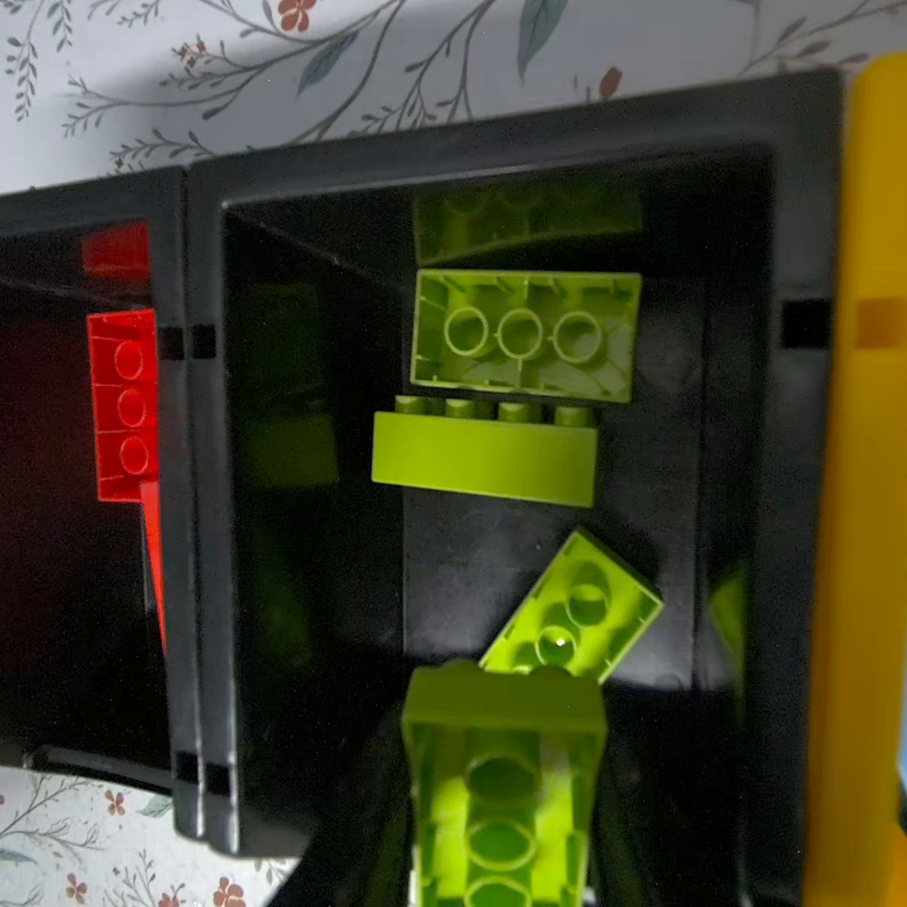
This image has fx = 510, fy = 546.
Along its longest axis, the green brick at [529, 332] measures 63 mm.
